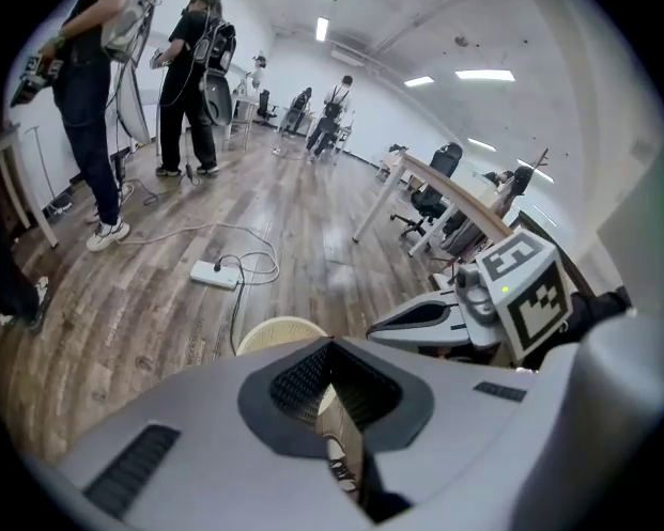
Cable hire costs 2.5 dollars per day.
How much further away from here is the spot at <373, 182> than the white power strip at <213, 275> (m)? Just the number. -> 2.66
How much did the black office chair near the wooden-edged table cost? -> The photo doesn't show what the chair cost, so I can't tell.
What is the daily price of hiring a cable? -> 2.5 dollars
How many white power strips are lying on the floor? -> Just one
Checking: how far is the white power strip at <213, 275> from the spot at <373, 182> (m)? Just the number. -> 3.61
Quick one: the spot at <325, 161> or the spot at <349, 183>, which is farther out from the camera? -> spot at <325, 161>
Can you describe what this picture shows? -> A fisheye view past a grey gripper shows a white-walled room with a wood-look floor, where people wearing backpack-like gear stand among tables, chairs and cables.
